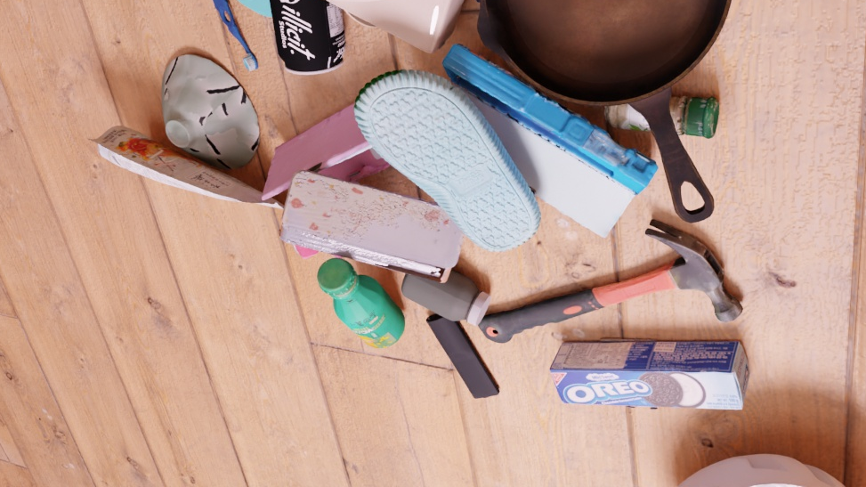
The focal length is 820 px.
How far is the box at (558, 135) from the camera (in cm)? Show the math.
Edges: (442, 61), (646, 187)
True size parallel to the image plane ≈ 26.4 cm
Size in the image = √((646 - 442)² + (187 - 61)²) = 240 px
Distance = focal length × true size / size in the image = 820 × 26.4 / 240 = 90.2 cm
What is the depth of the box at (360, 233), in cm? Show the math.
Edges: (284, 204), (460, 249)
True size parallel to the image plane ≈ 22.3 cm
Size in the image = √((460 - 284)² + (249 - 204)²) = 182 px
Distance = focal length × true size / size in the image = 820 × 22.3 / 182 = 100.5 cm
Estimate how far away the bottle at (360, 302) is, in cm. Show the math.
Edges: (322, 263), (398, 340)
True size parallel to the image plane ≈ 13.9 cm
Size in the image = √((398 - 322)² + (340 - 263)²) = 108 px
Distance = focal length × true size / size in the image = 820 × 13.9 / 108 = 105.5 cm
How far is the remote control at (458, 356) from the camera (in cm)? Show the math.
Edges: (438, 314), (489, 397)
True size parallel to the image plane ≈ 13.3 cm
Size in the image = √((489 - 438)² + (397 - 314)²) = 97 px
Distance = focal length × true size / size in the image = 820 × 13.3 / 97 = 112.4 cm
